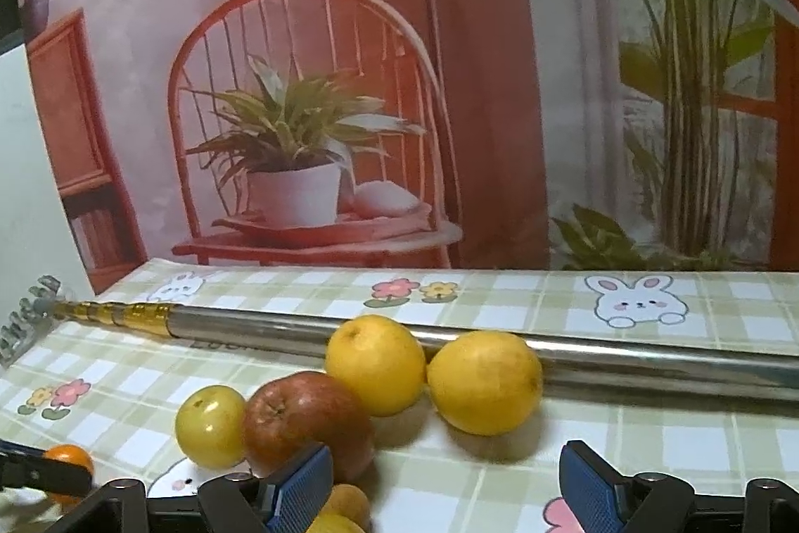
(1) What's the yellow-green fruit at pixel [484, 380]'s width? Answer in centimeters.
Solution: 5.9 cm
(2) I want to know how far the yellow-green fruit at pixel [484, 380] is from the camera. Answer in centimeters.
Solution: 25.8 cm
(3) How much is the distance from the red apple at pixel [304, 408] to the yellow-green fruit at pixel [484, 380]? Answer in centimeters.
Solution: 8.8 cm
